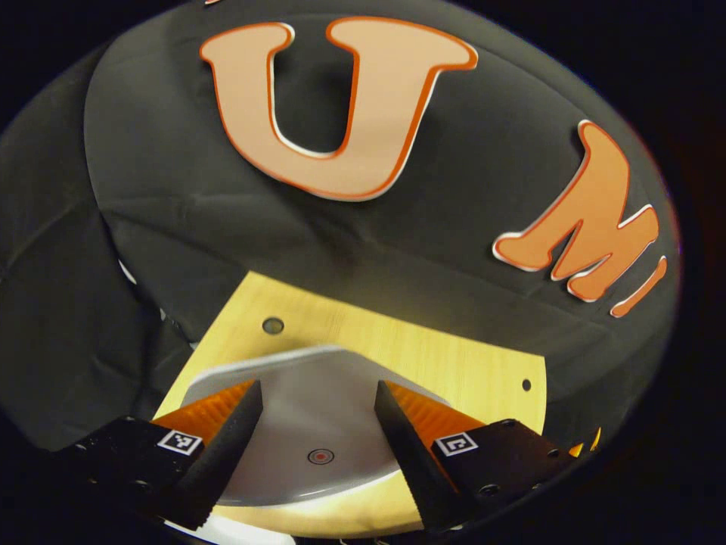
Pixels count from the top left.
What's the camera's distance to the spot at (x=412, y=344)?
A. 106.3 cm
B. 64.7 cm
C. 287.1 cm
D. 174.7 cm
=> B. 64.7 cm
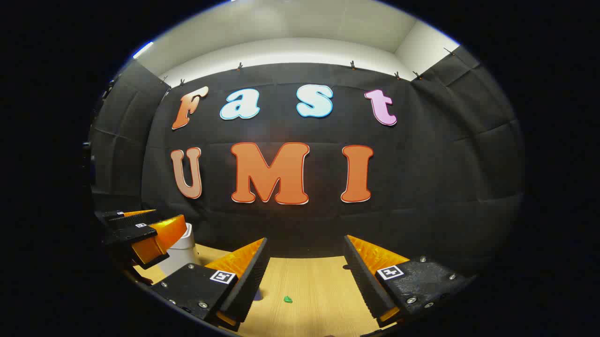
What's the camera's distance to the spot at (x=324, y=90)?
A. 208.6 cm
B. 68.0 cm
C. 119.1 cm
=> B. 68.0 cm
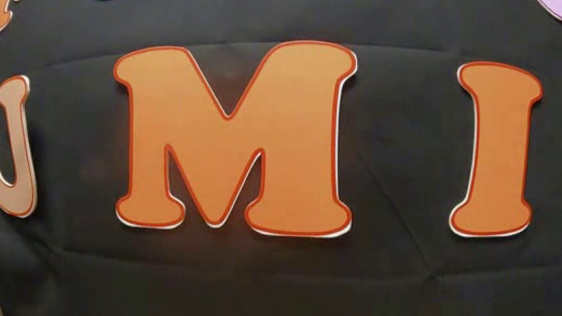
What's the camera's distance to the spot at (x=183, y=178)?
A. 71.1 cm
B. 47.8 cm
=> B. 47.8 cm
